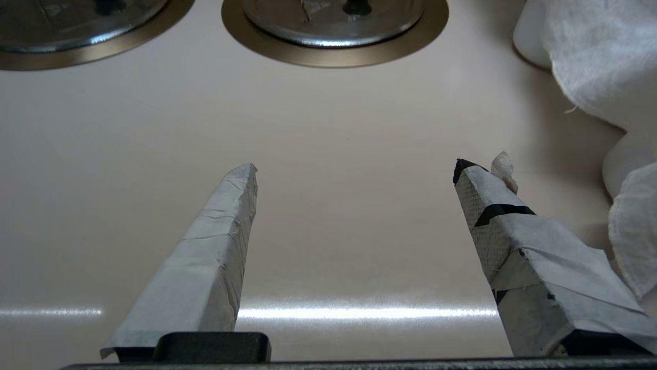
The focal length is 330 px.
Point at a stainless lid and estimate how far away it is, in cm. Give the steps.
Position in the image: (320, 23)
Edge pixels: (255, 23), (414, 23)
Apparent size = 414 - 255 = 159 px
Physical size: about 19.6 cm
Depth = focal length * physical size / apparent size = 330 * 19.6 / 159 = 40.7 cm
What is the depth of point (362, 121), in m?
0.328
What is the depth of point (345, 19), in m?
0.402
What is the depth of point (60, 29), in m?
0.392
